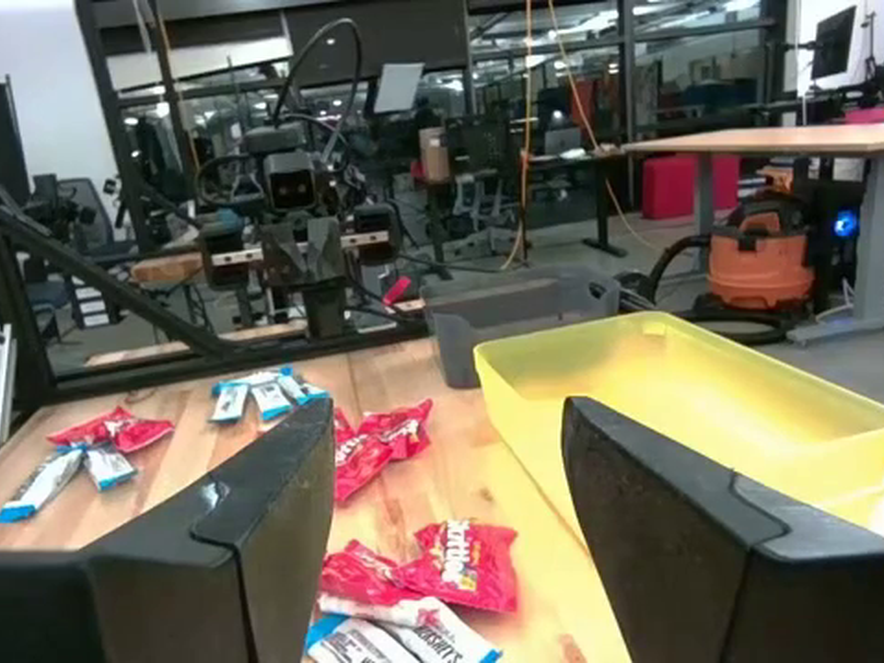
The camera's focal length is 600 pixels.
Which way is the yellow bin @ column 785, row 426 from the fingertips, left or right, and how far?
Answer: From here, 25.9 centimeters right.
what's the forward distance to the yellow bin from the fingertips along the tool axis
Answer: The yellow bin is 27.8 centimeters ahead.
Tool tip moves 10 centimeters along its heading. Still short of the red packet @ column 461, row 571 afterwards? Return a boolean.
Answer: True
